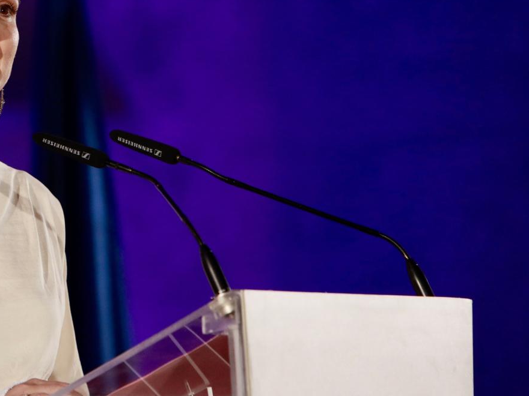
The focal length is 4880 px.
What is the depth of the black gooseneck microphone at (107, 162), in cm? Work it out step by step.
Opposite edges: (42, 133), (229, 291)
True span across the view ≈ 22.8 cm
Span in the image = √((229 - 42)² + (291 - 133)²) = 245 px
Distance from the camera = focal length · true span / span in the image = 4880 · 22.8 / 245 = 454.1 cm
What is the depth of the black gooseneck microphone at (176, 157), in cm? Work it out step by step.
Opposite edges: (112, 130), (432, 291)
True span across the view ≈ 33.0 cm
Span in the image = √((432 - 112)² + (291 - 130)²) = 358 px
Distance from the camera = focal length · true span / span in the image = 4880 · 33.0 / 358 = 449.8 cm
